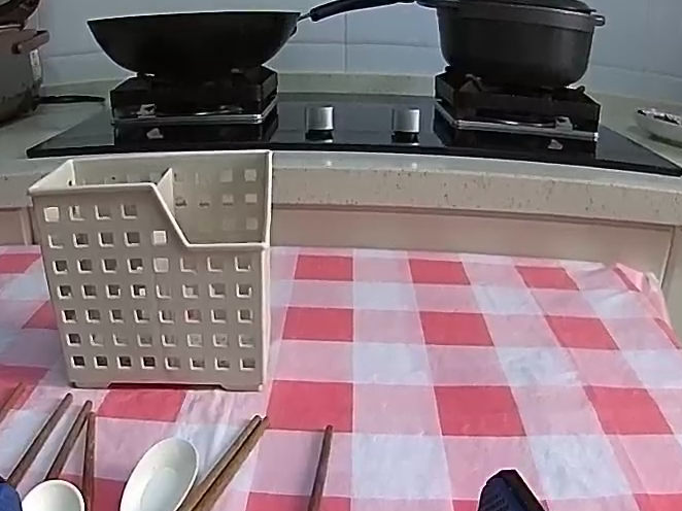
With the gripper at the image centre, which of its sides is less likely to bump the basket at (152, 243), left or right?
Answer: right
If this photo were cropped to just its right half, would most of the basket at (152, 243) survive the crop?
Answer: no
